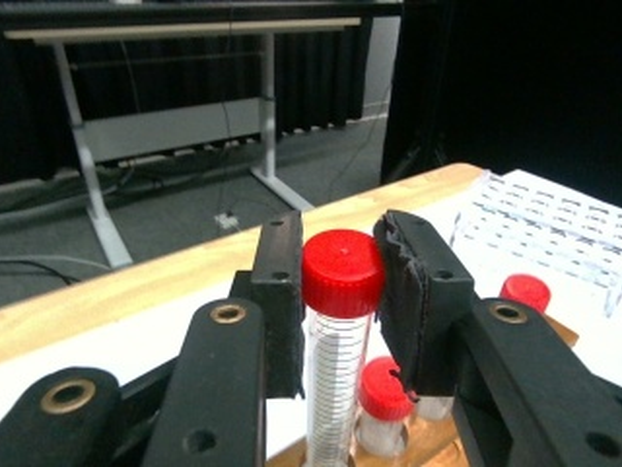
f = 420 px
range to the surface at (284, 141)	2.47 m
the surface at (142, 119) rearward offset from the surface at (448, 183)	0.91 m
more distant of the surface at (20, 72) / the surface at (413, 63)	the surface at (20, 72)
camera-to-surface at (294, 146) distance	2.39 m
